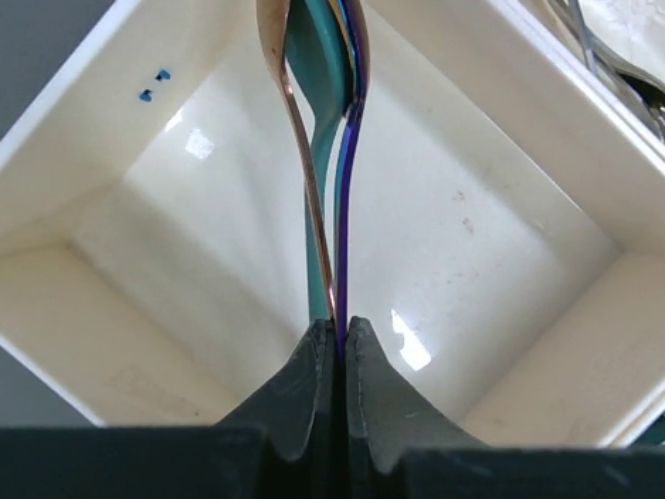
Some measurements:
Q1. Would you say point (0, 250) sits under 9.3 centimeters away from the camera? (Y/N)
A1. N.

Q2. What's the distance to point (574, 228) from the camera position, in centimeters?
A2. 20.4 centimeters.

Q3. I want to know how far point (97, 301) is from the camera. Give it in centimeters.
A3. 20.2 centimeters.

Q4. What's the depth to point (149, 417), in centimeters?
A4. 17.9 centimeters.

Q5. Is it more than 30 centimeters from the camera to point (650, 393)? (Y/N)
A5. N.

